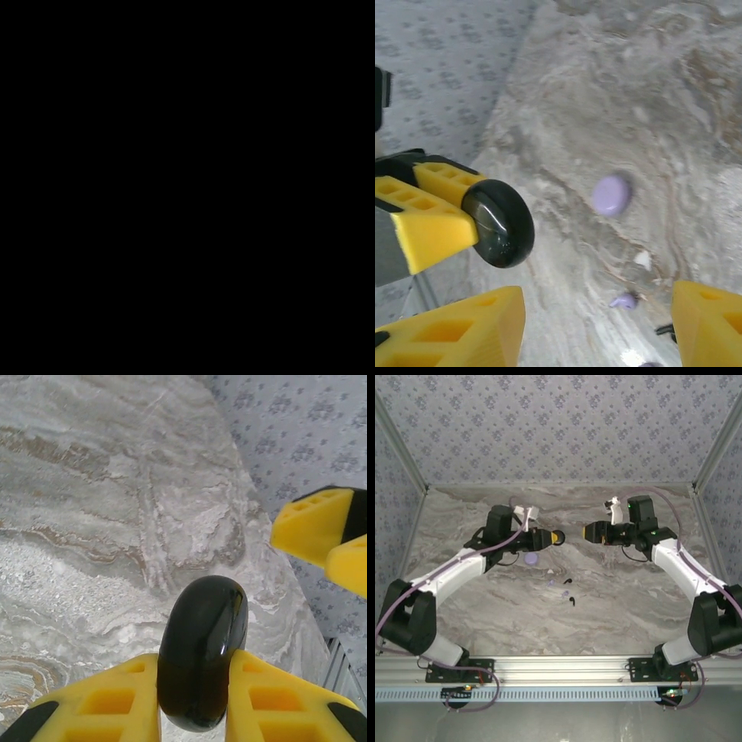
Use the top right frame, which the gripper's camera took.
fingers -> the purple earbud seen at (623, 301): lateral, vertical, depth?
right: 3 cm, then down: 17 cm, then forward: 16 cm
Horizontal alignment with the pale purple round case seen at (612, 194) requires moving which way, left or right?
right
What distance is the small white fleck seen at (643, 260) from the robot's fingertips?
roughly 23 cm
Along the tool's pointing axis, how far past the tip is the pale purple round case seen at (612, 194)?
roughly 24 cm
